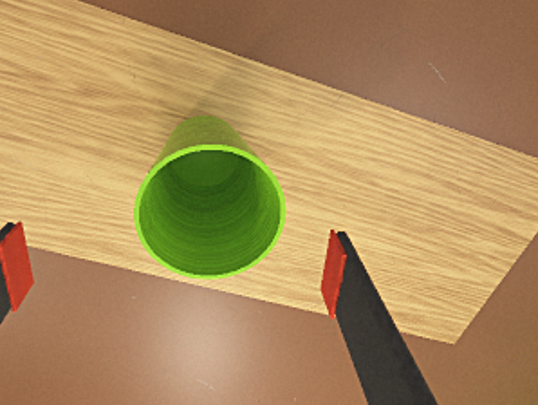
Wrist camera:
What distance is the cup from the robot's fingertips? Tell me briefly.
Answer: Something like 20.7 cm.
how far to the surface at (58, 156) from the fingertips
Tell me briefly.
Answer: Looks like 24.9 cm.
